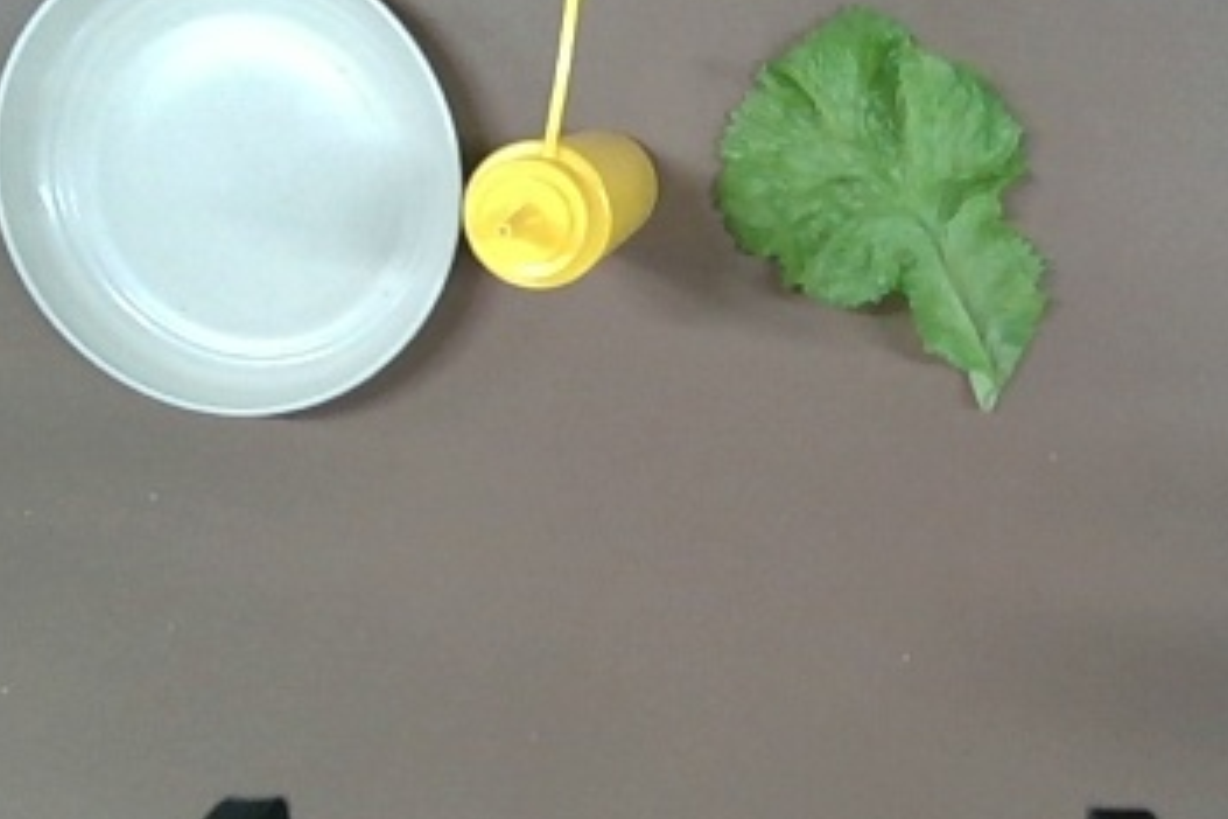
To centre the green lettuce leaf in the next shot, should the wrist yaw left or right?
right
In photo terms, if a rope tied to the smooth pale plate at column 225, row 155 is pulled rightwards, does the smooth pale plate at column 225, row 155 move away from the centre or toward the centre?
toward the centre
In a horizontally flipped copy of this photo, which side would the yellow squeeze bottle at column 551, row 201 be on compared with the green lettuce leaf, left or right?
right
